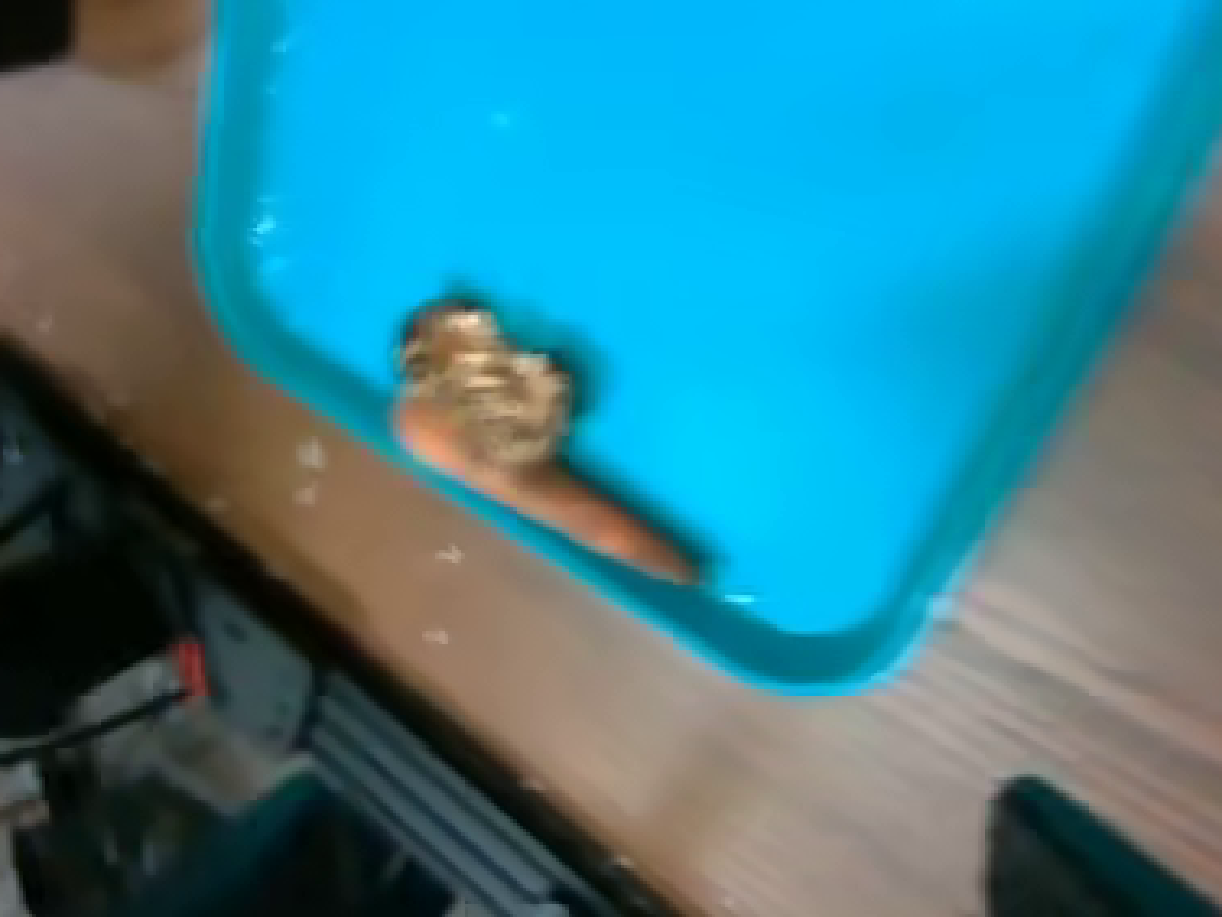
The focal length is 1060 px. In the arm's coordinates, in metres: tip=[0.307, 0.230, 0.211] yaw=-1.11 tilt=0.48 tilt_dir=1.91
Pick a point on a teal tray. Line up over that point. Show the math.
Teal tray: at (778, 118)
Going straight down, the gripper lands at: (1046, 312)
Error right in the image ~ -0.078 m
Error up in the image ~ 0.045 m
Image right, in the arm's axes = (cos(yaw), sin(yaw)) = (cos(-1.11), sin(-1.11)) = (0.445, -0.896)
Image up, in the arm's axes = (-sin(yaw), cos(yaw)) = (0.896, 0.445)
Move = error right * image right + error up * image up = -0.078 * (0.445, -0.896) + 0.045 * (0.896, 0.445) = (0.006, 0.090) m
Goal = tip + move = (0.307, 0.230) + (0.006, 0.090) = (0.313, 0.320) m
Distance to move = sqrt(0.006**2 + 0.090**2) = 0.090 m
Lined up before moving (within 0.02 m)? 0.090 >= 0.02, so no
